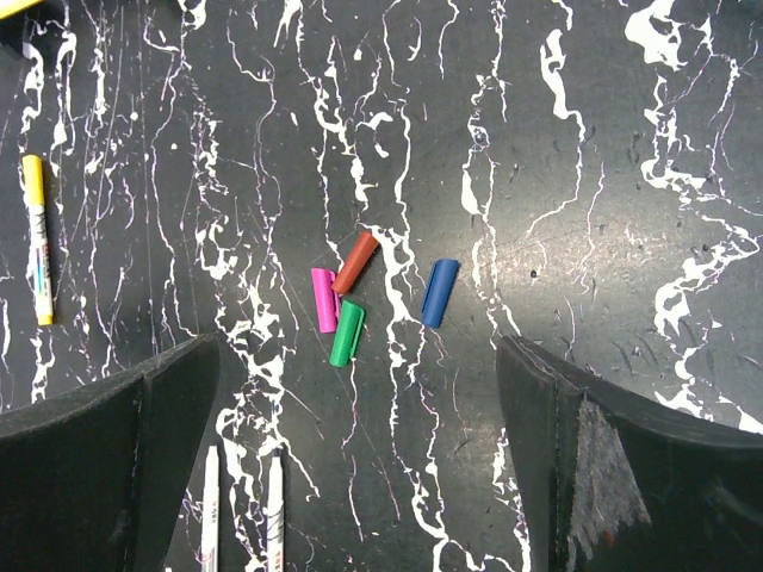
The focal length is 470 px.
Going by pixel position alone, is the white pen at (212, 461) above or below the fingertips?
Below.

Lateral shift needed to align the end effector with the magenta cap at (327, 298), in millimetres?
Left: 25 millimetres.

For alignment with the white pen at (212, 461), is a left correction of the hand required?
Yes.

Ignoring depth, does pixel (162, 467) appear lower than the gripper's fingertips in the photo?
Yes.

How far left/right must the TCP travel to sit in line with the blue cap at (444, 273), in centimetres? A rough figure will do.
Right: 5 centimetres.

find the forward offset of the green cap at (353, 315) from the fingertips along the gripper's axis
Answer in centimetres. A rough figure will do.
9 centimetres.

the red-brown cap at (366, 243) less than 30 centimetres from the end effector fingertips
Yes.

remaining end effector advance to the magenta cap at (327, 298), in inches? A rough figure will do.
4 inches.

